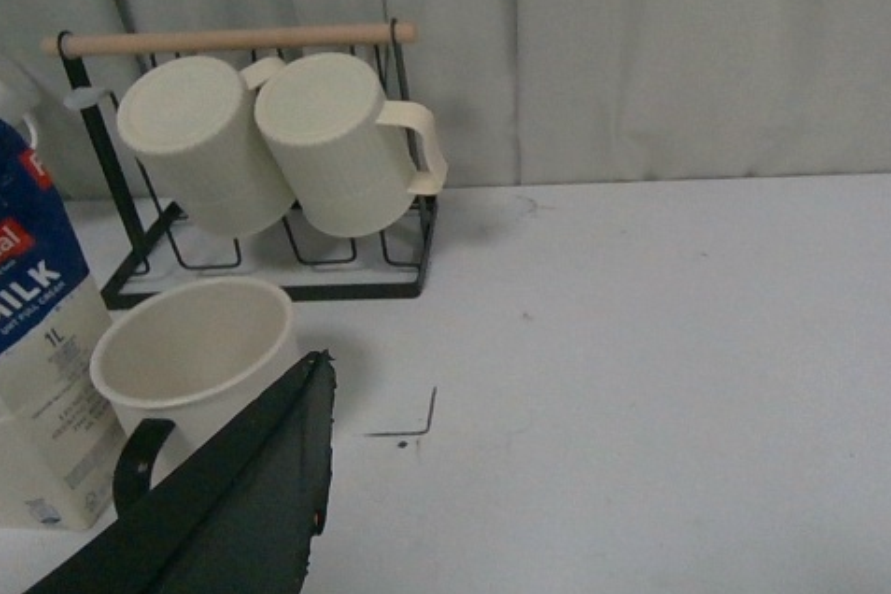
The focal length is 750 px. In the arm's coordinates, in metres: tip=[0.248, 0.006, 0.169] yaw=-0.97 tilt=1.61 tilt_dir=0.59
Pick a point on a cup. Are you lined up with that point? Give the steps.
Cup: pixel (193, 357)
Spot straight below the gripper: below the picture
Gap right in the picture ≈ -0.208 m
Gap up in the picture ≈ 0.240 m
Picture right, in the arm's axes = (cos(yaw), sin(yaw)) = (cos(-0.97), sin(-0.97)) = (0.565, -0.825)
Picture up, in the arm's axes = (-sin(yaw), cos(yaw)) = (0.825, 0.565)
Move = gap right · picture right + gap up · picture up = -0.208 · (0.565, -0.825) + 0.240 · (0.825, 0.565) = (0.080, 0.307) m
Goal = tip + move = (0.248, 0.006) + (0.080, 0.307) = (0.328, 0.313) m
Length of the move = √(0.080² + 0.307²) = 0.317 m
Lined up (within 0.02 m)? 0.317 ≥ 0.02, so no
